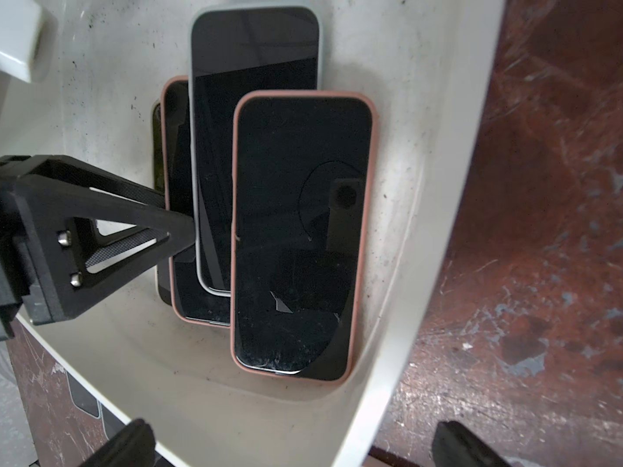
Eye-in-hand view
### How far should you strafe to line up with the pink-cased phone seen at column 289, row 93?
3 millimeters left

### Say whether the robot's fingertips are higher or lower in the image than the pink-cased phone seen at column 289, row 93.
Lower

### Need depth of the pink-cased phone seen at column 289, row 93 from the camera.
Roughly 147 millimeters

